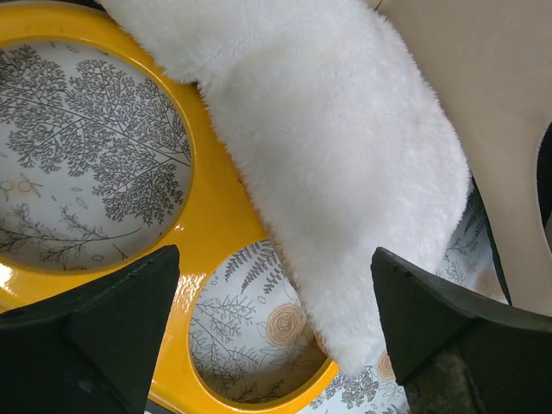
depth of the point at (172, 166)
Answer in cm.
24.8
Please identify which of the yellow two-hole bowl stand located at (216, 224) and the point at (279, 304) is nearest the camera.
yellow two-hole bowl stand located at (216, 224)
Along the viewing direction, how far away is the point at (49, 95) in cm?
21.1
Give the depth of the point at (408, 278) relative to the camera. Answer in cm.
10.7
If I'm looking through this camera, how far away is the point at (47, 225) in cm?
21.5
